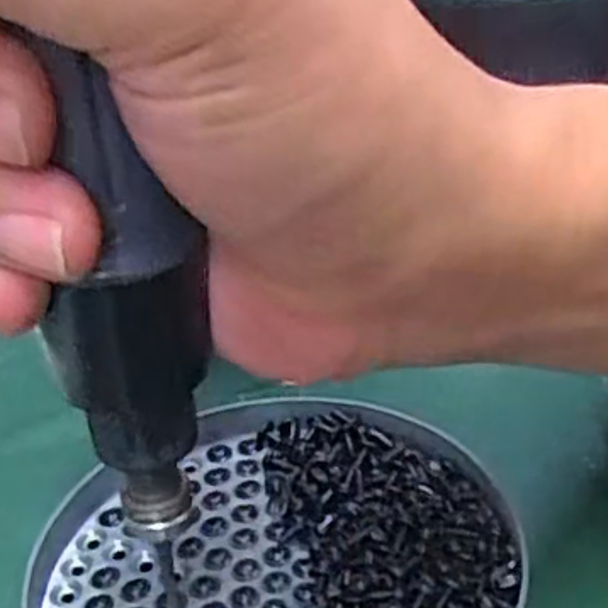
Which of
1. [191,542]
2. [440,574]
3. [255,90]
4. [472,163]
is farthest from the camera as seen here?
[191,542]

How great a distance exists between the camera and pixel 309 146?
0.421 ft

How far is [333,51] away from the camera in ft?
0.417

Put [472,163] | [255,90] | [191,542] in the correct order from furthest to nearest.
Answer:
[191,542] → [472,163] → [255,90]

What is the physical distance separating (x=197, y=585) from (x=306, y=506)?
34 millimetres

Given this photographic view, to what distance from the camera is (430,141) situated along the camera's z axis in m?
0.141

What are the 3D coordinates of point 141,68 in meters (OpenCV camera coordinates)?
(-0.020, -0.029, 0.124)

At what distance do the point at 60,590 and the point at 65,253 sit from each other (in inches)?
4.76

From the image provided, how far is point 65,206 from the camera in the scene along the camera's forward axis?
0.459 feet

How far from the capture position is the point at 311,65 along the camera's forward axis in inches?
4.91

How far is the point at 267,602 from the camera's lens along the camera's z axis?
0.219 m

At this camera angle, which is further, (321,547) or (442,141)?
(321,547)

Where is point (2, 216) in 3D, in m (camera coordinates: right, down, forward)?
(-0.044, -0.013, 0.142)

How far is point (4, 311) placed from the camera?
0.492 feet

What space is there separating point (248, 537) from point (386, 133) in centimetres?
13.4

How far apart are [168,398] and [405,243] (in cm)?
5.9

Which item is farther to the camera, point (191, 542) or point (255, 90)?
point (191, 542)

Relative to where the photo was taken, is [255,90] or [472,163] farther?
[472,163]

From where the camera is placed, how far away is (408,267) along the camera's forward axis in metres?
0.149

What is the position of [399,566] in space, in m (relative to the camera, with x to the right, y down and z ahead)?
(0.022, 0.059, 0.214)

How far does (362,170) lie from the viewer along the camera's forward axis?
0.134 metres

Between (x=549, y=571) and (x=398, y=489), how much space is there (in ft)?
0.137
